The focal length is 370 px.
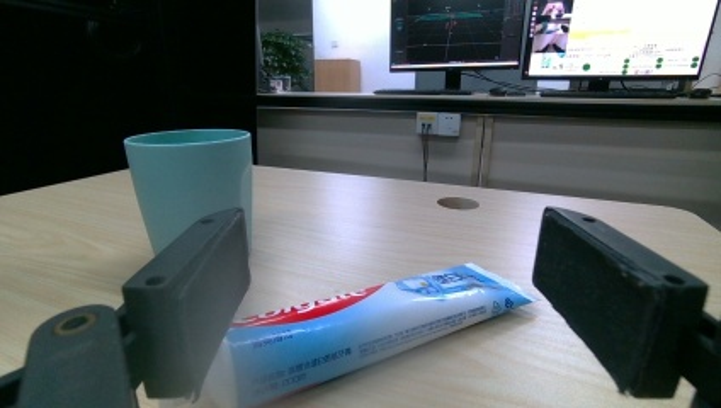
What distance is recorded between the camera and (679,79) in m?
1.319

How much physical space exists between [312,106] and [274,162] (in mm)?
385

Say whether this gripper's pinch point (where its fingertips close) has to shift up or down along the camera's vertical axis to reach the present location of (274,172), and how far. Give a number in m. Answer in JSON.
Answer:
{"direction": "up", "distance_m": 0.056}

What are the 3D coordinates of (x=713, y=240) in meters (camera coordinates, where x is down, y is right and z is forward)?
(0.034, 0.327, 0.340)

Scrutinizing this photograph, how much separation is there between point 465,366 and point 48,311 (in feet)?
0.835

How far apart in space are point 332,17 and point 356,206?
229.6 centimetres

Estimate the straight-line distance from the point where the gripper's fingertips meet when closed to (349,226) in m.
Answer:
0.262

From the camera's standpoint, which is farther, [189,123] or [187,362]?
[189,123]

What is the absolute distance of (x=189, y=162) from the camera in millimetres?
237

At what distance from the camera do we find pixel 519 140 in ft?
4.468

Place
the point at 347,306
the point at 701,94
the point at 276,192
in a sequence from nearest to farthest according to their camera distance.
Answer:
the point at 347,306, the point at 276,192, the point at 701,94

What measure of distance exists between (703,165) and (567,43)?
0.645 m

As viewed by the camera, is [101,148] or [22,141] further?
[101,148]

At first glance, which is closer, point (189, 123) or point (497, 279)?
point (497, 279)

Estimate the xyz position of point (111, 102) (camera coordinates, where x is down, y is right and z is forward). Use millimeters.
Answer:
(-360, -890, 1312)

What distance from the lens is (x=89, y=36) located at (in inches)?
48.15

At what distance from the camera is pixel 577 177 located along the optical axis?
1331 mm

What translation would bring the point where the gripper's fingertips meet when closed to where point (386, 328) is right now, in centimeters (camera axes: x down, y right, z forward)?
(5.5, 0.4, 6.9)

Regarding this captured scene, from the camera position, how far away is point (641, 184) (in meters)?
1.262

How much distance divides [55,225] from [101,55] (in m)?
1.187

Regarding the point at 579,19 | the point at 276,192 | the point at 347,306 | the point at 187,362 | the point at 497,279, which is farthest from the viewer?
the point at 579,19

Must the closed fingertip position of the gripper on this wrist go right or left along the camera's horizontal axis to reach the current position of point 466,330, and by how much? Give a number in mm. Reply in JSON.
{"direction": "right", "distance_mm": 53}

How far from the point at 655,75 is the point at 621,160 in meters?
0.379

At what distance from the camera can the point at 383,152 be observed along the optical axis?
1.546 meters

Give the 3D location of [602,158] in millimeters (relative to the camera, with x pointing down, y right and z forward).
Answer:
(-155, 847, 1281)

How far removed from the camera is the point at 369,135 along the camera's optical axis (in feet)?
5.075

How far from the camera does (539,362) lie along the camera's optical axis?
0.623ft
